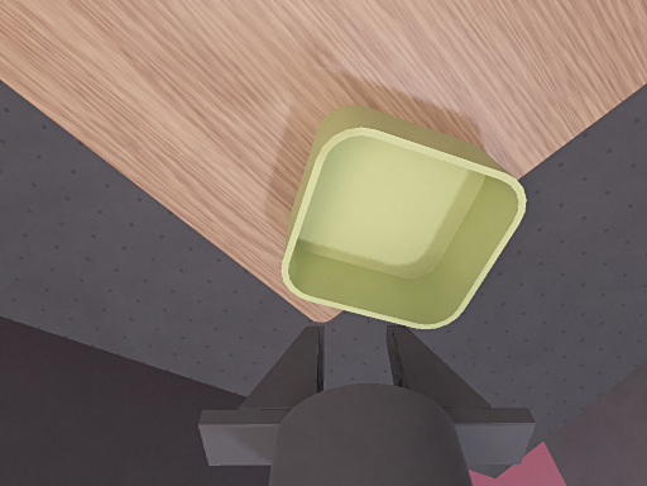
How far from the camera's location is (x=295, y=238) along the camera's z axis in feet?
0.91

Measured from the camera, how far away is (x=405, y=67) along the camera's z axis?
0.928 feet

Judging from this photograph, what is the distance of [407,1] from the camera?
0.26 m

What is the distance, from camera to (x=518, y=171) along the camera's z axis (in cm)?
32.2

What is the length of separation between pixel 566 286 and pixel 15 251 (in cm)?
50.1

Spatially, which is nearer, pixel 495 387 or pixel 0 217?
pixel 0 217

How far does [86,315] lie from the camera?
1.293 feet

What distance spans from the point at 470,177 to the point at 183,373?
1.141 ft

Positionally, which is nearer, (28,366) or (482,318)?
(482,318)

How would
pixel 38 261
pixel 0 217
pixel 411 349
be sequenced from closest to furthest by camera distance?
pixel 411 349 → pixel 0 217 → pixel 38 261

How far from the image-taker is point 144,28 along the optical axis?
0.884 ft

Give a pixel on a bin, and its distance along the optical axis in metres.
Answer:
(397,219), 0.339 metres

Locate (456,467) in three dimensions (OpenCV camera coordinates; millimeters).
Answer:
(33, 55, 99)

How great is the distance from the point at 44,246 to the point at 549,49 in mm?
427

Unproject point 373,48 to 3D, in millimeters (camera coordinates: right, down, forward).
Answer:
(34, -132, 277)

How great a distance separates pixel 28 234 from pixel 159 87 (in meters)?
0.18

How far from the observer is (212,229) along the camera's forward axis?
346 millimetres

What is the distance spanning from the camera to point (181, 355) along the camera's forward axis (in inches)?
16.59
